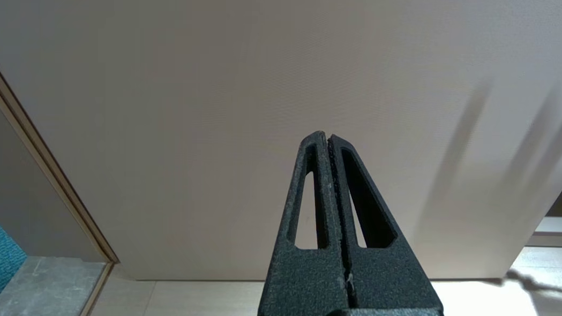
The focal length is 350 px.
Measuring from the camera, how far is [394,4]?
17.44 inches

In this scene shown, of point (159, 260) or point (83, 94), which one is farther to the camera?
point (159, 260)

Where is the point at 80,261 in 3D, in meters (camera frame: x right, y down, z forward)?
(-0.524, 0.270, 0.932)

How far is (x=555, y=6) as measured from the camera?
1.416 ft

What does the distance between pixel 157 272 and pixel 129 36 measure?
600 millimetres

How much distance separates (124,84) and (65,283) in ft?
2.07

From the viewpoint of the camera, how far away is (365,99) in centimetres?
53.4

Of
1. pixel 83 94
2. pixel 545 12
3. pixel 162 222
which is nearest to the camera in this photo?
pixel 545 12

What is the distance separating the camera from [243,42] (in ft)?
1.59

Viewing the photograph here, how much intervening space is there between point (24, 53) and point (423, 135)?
0.62 meters

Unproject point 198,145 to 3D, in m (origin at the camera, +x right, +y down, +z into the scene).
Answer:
(-0.141, -0.020, 0.608)

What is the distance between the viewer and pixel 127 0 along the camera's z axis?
459 mm

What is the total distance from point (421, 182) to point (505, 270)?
403mm

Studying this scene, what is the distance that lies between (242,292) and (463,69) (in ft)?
2.26

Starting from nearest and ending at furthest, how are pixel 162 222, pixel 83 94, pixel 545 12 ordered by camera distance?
pixel 545 12 < pixel 83 94 < pixel 162 222

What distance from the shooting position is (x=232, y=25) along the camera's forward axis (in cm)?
47.2

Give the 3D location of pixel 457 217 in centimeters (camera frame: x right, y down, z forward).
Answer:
(36.1, 12.2, 70.0)

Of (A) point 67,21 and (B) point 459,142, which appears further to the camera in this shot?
(B) point 459,142

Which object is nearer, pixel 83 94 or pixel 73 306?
pixel 83 94

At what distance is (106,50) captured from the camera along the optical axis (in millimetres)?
506

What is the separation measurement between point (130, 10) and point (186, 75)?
10.8cm

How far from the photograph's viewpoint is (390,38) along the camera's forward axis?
471 millimetres

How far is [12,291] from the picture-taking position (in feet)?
2.92
